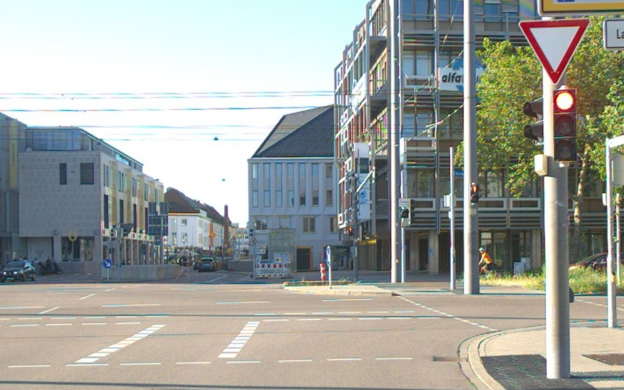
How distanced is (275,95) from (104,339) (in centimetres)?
1903

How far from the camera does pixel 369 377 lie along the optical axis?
11.3 m

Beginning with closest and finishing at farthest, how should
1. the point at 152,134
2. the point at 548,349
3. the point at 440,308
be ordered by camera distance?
1. the point at 548,349
2. the point at 440,308
3. the point at 152,134

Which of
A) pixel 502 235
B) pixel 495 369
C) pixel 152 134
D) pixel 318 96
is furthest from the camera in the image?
pixel 502 235

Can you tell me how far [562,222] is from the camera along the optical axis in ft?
221

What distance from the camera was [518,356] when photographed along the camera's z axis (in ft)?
43.6

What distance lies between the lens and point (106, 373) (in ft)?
38.5

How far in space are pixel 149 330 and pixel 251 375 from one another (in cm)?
695

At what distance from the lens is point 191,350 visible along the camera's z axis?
14293 mm

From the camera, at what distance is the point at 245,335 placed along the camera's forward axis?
17019 millimetres

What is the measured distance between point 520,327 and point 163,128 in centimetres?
1845

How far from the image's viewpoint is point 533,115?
59851mm

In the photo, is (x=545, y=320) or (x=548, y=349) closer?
(x=548, y=349)

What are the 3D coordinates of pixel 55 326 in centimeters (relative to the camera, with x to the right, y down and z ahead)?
(-516, 251, 1926)

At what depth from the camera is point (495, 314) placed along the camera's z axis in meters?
21.6

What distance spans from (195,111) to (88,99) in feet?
15.1

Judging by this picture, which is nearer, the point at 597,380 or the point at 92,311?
the point at 597,380

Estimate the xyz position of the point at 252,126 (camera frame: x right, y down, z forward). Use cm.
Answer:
(-214, -231, 3445)

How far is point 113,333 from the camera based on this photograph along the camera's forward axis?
17.7m

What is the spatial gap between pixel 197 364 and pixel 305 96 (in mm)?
22695

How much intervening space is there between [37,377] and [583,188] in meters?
55.0

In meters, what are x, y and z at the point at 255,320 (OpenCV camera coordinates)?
(-1.20, 2.55, 20.18)
